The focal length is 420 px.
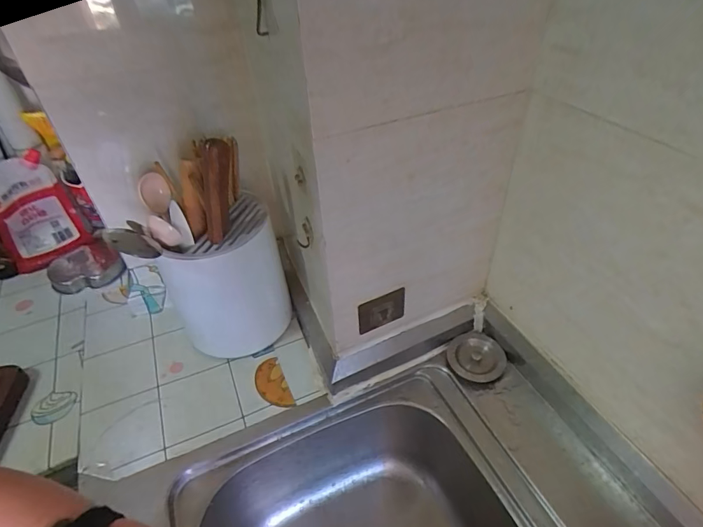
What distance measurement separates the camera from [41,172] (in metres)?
0.722

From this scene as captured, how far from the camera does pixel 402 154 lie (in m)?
0.415

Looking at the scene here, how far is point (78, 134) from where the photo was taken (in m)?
0.526

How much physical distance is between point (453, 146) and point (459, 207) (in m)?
0.085

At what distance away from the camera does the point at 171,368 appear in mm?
622

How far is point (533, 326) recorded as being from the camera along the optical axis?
21.99 inches

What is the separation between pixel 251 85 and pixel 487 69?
320 millimetres

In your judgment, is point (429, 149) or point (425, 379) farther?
point (425, 379)

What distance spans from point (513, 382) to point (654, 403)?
18.2 cm

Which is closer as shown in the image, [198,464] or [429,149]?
[429,149]

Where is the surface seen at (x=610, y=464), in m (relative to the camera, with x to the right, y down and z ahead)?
(0.309, 0.239, 0.481)

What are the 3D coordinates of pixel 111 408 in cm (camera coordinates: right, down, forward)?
(-33.0, 20.1, 58.9)

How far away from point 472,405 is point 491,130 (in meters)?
0.367

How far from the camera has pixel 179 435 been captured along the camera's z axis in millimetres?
554

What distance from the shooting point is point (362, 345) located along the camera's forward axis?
568 millimetres

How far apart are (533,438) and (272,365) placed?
37.3 cm

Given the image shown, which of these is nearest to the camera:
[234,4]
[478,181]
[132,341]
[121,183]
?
[234,4]

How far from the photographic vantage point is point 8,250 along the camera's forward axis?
2.503ft

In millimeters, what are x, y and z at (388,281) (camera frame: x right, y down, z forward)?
(48, 23, 523)

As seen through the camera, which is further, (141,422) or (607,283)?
(141,422)

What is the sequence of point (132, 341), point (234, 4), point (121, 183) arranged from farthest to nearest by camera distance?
1. point (132, 341)
2. point (121, 183)
3. point (234, 4)

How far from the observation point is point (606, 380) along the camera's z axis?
473 mm

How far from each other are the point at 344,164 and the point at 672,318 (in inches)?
13.37
